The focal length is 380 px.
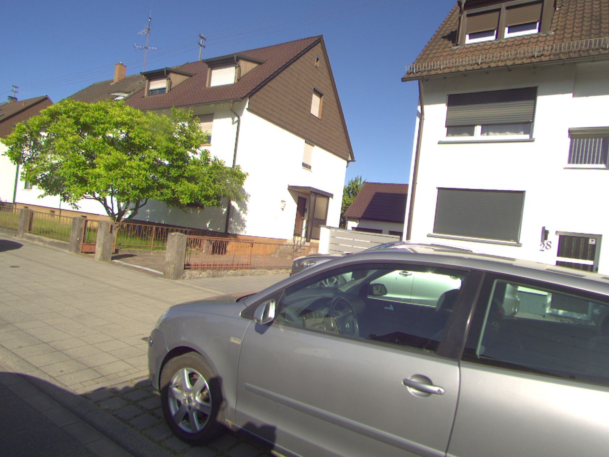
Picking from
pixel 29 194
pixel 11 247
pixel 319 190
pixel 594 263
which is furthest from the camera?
pixel 29 194

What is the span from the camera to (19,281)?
6966 millimetres

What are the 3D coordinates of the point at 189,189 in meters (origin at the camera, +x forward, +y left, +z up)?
(11.97, 3.58, 1.18)

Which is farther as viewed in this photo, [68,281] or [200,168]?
[200,168]

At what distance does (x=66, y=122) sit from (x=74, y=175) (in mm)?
1598

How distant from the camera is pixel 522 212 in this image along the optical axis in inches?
387

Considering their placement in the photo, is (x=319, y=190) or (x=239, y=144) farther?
(x=319, y=190)

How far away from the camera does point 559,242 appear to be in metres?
9.80

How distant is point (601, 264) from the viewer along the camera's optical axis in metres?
8.88

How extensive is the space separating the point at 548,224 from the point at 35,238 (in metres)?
15.1

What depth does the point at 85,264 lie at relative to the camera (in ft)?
30.5

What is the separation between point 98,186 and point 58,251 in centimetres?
216

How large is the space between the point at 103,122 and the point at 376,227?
18.1m

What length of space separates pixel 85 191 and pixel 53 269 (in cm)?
472

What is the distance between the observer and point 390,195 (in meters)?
27.3

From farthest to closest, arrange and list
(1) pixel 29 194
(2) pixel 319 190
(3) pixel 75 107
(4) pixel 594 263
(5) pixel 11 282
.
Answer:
(1) pixel 29 194 → (2) pixel 319 190 → (3) pixel 75 107 → (4) pixel 594 263 → (5) pixel 11 282

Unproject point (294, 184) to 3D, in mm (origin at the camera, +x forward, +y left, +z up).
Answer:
(18993, 470, 2117)

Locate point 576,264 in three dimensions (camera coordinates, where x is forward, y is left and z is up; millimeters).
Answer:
(9224, -6887, -874)

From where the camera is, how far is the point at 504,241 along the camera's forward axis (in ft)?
33.2

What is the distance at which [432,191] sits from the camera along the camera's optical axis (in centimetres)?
1116

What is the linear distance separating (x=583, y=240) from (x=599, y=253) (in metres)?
0.48

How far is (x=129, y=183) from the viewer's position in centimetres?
1183

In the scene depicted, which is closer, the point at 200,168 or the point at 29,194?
the point at 200,168
